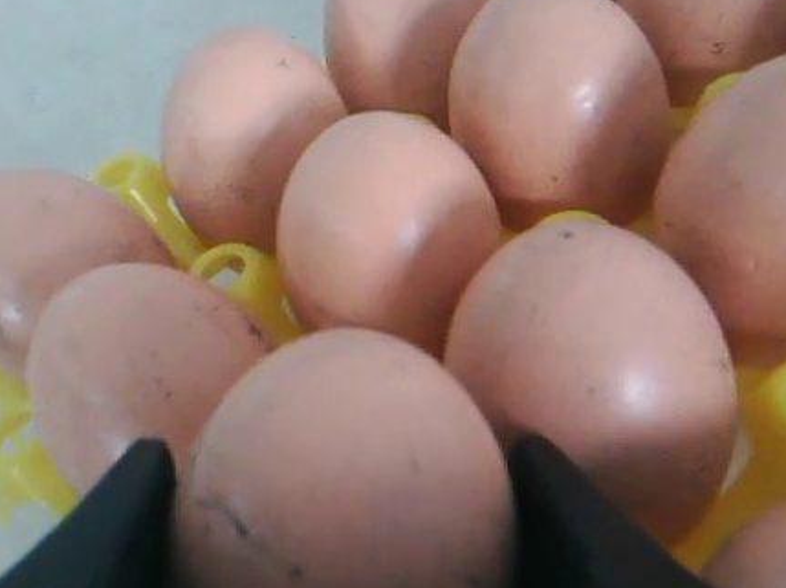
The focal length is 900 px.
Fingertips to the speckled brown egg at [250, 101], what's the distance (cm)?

9.1 cm

